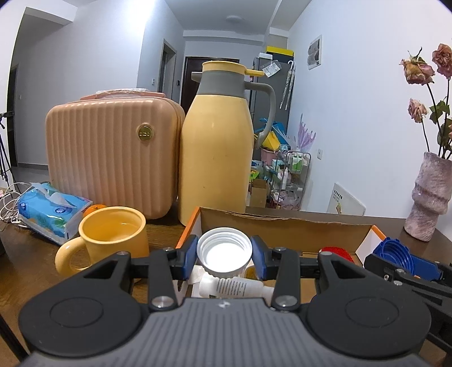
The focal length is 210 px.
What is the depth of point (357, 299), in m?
0.053
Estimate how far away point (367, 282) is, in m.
0.062
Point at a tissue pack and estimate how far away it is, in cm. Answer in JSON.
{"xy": [54, 213], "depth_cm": 26.1}
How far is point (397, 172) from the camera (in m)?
0.754
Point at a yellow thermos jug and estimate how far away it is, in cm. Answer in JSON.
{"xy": [217, 137], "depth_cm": 33.7}
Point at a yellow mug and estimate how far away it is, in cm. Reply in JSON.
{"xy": [112, 229], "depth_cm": 28.2}
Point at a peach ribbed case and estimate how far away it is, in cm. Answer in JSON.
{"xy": [98, 157], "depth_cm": 33.6}
